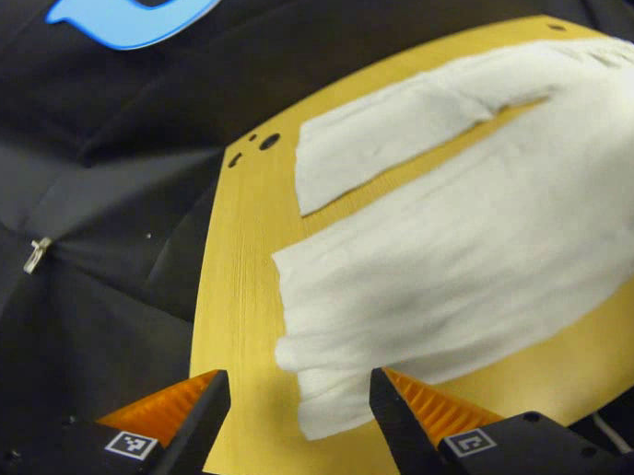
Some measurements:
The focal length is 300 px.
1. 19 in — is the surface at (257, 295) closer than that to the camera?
Yes.
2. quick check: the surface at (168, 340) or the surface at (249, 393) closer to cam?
The surface at (249, 393).
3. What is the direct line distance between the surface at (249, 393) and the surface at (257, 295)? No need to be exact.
5 in.
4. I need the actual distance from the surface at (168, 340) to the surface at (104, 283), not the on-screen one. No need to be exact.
8 in.
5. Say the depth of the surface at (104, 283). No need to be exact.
21 in.
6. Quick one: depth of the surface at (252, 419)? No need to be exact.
9 in.
